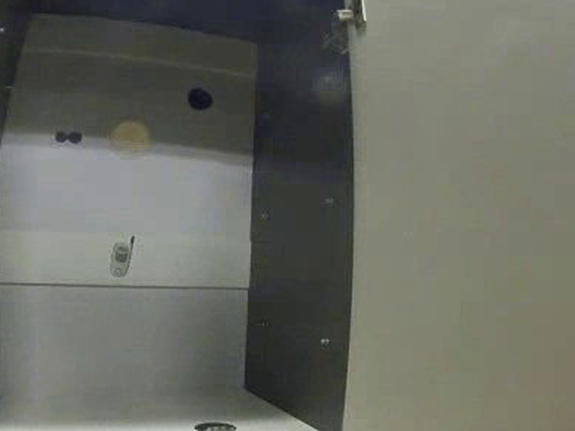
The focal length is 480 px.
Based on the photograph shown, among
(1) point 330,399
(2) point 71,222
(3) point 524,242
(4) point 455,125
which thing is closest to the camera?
(3) point 524,242

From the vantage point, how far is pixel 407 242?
0.343m

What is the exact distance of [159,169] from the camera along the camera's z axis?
1.960 feet

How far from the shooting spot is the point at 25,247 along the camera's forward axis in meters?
0.497

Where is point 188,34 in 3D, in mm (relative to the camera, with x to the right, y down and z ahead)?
(-140, -318, 655)

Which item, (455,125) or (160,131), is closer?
(455,125)

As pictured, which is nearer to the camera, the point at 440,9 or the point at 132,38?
the point at 440,9

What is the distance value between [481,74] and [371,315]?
0.228 m

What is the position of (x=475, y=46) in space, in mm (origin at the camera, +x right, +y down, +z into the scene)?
(132, -139, 293)

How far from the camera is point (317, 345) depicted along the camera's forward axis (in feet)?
1.498

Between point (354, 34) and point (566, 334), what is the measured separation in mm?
358

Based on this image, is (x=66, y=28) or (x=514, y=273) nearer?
(x=514, y=273)

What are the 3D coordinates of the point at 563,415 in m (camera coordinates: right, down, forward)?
(0.154, 0.113, 0.200)

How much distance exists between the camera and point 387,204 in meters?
0.371

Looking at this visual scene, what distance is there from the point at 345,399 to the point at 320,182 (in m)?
0.245

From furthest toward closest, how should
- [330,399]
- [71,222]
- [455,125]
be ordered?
1. [71,222]
2. [330,399]
3. [455,125]

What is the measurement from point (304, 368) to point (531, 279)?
298mm

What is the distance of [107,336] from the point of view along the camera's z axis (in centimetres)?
52.9

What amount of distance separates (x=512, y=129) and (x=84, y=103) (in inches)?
20.11

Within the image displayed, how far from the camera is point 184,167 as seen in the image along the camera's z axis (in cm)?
61.5

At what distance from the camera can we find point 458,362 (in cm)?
27.7

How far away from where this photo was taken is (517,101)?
0.262 m

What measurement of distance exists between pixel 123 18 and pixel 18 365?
55.7cm
